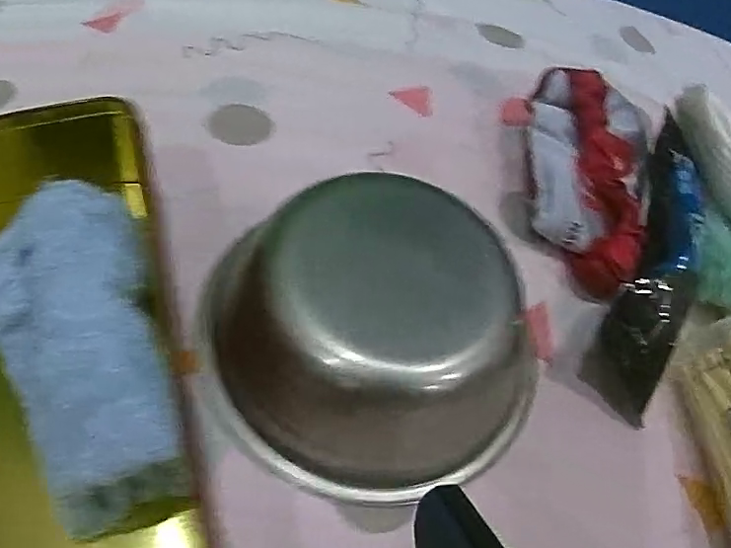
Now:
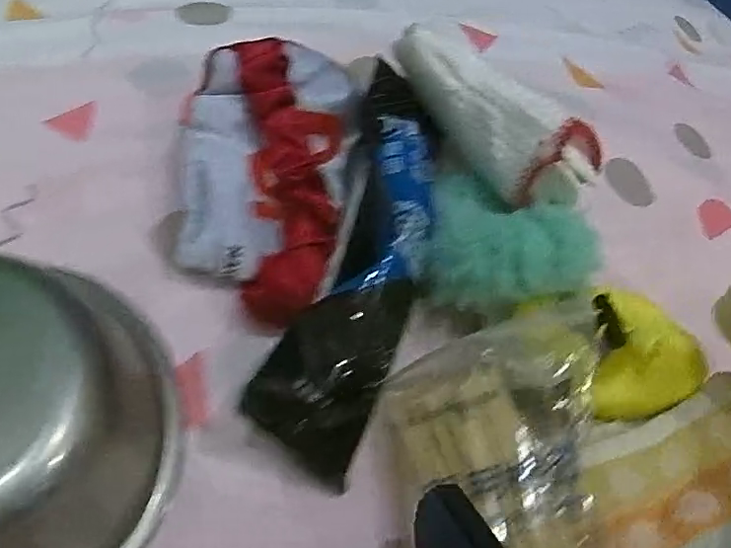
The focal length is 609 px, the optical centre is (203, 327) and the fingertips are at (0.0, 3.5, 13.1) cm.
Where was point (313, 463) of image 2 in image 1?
[625, 401]
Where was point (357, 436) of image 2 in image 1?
[654, 386]
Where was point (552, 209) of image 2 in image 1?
out of view
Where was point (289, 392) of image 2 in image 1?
[625, 336]
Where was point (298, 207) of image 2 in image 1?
[621, 204]
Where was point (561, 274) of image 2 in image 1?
out of view
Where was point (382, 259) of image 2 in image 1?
[684, 252]
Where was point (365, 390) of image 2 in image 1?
[667, 346]
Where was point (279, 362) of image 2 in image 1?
[617, 315]
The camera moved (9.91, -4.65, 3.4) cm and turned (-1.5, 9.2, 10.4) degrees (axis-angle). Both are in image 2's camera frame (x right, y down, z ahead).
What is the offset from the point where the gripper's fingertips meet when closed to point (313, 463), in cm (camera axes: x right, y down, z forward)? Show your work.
Same point in image 1: (625, 401)
Lens distortion: too large to triangulate
Estimated depth ≈ 18.1 cm
Right of the camera ≈ 3.4 cm
Down from the camera ≈ 4.2 cm
From the fingertips = (right, down, depth) − fingertips = (3.4, 4.2, 18.1) − (0.0, 3.5, 13.1) = (3.4, 0.7, 5.0) cm
Would closing now pinch that exact spot? no
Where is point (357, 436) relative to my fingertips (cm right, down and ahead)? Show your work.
Same point in image 1: (654, 386)
Lens distortion: too large to triangulate
Estimated depth ≈ 18.5 cm
Right of the camera ≈ 4.9 cm
Down from the camera ≈ 3.4 cm
From the fingertips = (right, down, depth) − fingertips = (4.9, 3.4, 18.5) − (0.0, 3.5, 13.1) = (4.9, -0.1, 5.4) cm
Would closing now pinch that exact spot? no
